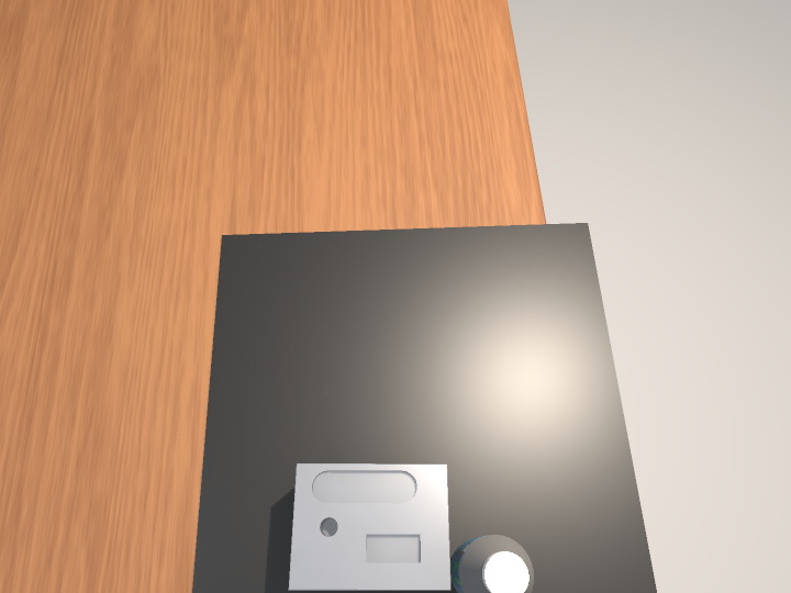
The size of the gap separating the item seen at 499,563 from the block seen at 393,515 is 0.006 m.
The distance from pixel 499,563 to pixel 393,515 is 0.099 m.
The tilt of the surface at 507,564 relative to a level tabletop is 0 deg.
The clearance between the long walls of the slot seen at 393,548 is 0.021 m.
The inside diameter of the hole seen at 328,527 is 0.014 m.
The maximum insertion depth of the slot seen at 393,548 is 0.006 m.
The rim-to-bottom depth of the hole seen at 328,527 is 0.020 m.
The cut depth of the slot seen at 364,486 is 0.004 m.
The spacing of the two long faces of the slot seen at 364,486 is 0.025 m.
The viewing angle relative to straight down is 23 deg.
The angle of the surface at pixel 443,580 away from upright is 90 deg.
